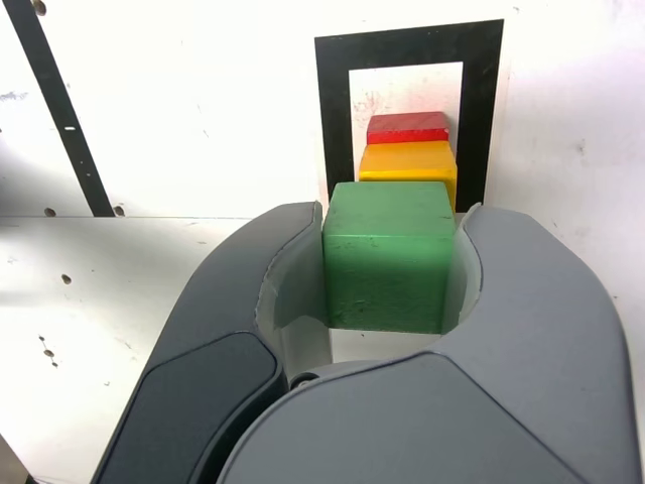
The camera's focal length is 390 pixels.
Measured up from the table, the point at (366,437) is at 20 centimeters.
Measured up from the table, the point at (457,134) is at 0 centimeters.
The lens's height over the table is 24 centimeters.
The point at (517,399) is 20 centimeters above the table.
